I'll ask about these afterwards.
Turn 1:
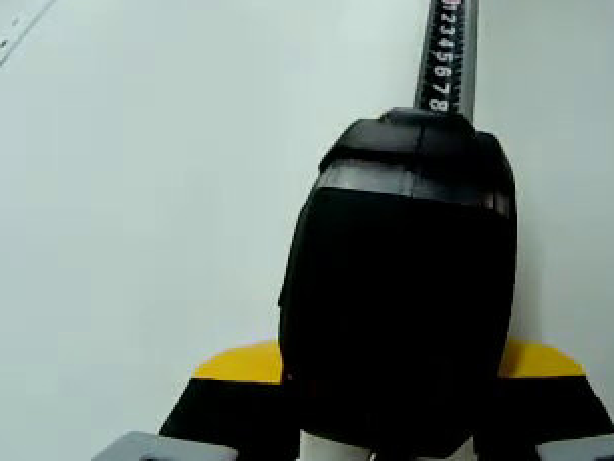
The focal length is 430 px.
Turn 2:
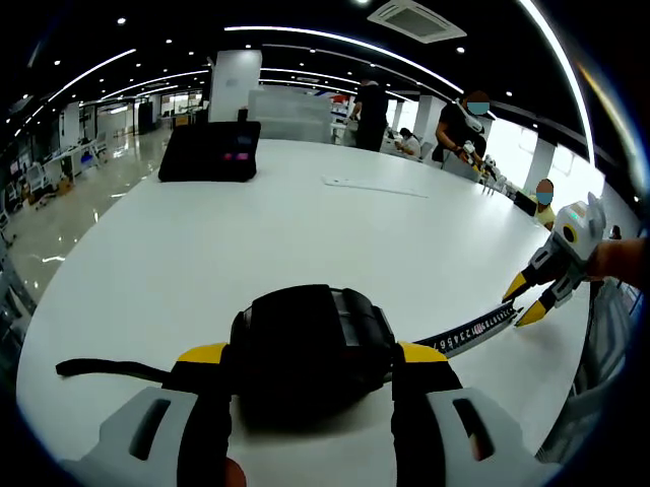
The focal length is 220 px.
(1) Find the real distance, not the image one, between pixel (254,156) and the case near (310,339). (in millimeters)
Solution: 433 mm
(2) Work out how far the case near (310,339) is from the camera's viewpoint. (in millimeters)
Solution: 75 mm
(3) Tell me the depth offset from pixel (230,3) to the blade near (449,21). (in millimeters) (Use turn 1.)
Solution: -69 mm
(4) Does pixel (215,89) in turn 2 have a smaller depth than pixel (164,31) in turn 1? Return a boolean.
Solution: false
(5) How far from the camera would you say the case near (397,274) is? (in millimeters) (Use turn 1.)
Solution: 71 mm
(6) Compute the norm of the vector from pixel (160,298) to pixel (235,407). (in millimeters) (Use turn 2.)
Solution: 129 mm
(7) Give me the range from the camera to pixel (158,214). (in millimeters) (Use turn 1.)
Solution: 204 mm
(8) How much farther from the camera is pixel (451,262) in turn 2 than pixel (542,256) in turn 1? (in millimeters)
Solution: 146 mm
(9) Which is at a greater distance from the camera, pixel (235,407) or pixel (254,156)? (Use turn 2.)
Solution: pixel (254,156)
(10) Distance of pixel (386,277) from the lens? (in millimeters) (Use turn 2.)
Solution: 251 mm
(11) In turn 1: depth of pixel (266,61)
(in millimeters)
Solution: 232 mm
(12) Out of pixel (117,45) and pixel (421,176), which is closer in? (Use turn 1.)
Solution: pixel (421,176)
